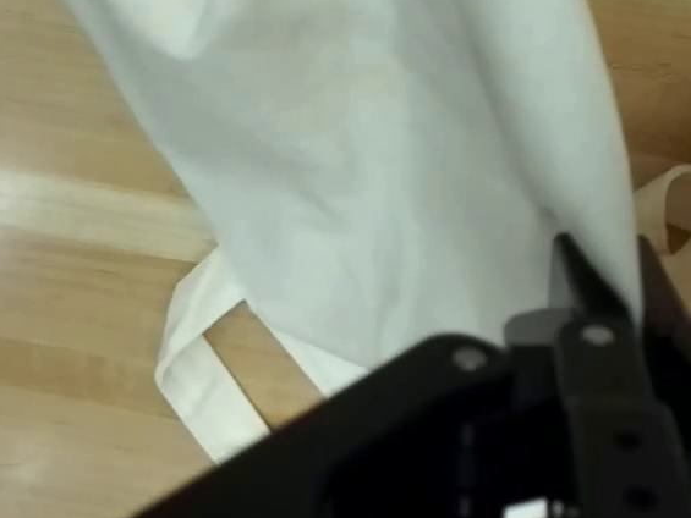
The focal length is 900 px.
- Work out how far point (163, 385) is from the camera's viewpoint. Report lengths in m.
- 0.375 metres
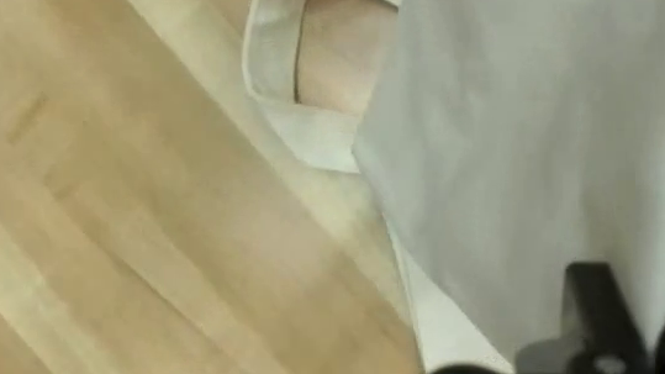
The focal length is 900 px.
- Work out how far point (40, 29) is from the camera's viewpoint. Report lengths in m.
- 0.402 metres
